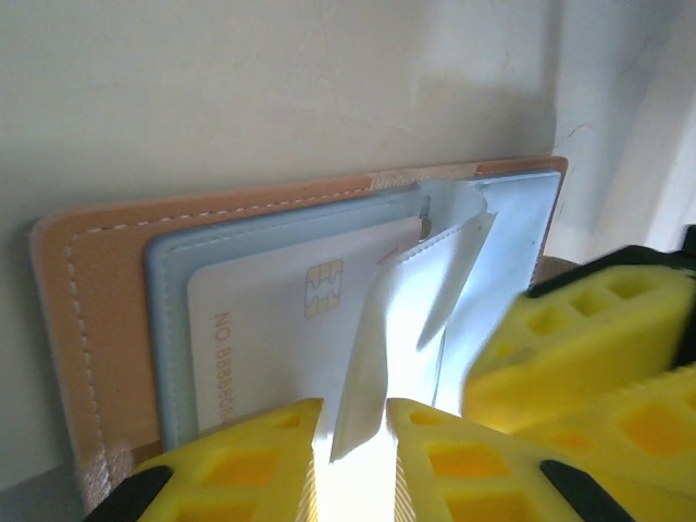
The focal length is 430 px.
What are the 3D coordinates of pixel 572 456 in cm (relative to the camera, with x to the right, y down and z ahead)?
(4.2, 3.6, 7.8)

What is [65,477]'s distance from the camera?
71 millimetres

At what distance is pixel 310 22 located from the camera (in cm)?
7.0

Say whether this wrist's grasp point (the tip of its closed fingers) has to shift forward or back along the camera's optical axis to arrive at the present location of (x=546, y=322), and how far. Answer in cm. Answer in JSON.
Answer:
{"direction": "forward", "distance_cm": 2.2}

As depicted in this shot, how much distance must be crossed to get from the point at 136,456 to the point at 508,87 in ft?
0.400

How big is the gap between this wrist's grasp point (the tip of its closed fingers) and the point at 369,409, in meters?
0.015

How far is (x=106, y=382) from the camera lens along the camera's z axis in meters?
0.064

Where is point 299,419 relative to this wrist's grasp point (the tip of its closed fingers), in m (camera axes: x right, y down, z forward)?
(-0.011, -0.005, -0.013)

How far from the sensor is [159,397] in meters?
0.070

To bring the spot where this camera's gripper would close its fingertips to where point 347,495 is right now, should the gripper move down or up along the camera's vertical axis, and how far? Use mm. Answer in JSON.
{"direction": "down", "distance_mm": 31}

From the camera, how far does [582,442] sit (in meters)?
0.080

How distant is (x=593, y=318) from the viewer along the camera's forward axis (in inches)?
4.23

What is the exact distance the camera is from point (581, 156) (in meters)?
0.169

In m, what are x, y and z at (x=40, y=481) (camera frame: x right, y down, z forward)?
(-0.049, 0.036, 0.068)

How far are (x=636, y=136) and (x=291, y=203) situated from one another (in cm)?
20.7

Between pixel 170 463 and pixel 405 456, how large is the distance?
3.6 cm

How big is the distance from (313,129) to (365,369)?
55mm

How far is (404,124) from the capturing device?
94 millimetres

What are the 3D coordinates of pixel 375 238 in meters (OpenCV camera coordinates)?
(0.006, -0.005, 0.090)

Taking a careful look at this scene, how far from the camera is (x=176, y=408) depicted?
72 millimetres

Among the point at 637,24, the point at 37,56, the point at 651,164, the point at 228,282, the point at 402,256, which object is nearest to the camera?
the point at 37,56

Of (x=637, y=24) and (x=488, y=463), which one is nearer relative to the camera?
(x=488, y=463)

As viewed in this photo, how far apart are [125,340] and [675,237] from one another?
49.4cm

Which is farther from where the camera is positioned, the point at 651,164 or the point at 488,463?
the point at 651,164

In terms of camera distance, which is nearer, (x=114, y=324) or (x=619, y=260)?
(x=114, y=324)

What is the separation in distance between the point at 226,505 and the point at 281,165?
0.054 metres

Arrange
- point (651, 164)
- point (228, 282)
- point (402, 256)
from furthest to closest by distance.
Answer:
point (651, 164) > point (402, 256) > point (228, 282)
